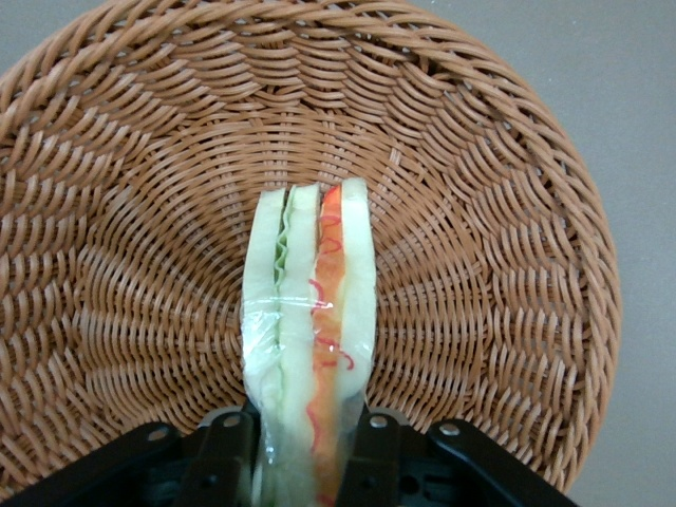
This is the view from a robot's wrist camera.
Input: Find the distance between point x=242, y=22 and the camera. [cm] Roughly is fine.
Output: Around 16cm
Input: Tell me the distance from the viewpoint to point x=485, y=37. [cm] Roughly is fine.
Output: Around 20cm
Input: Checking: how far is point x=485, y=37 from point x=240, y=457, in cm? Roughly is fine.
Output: Around 21cm
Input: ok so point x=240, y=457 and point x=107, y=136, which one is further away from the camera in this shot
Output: Point x=107, y=136
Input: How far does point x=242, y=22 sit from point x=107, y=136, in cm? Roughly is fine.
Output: Around 8cm
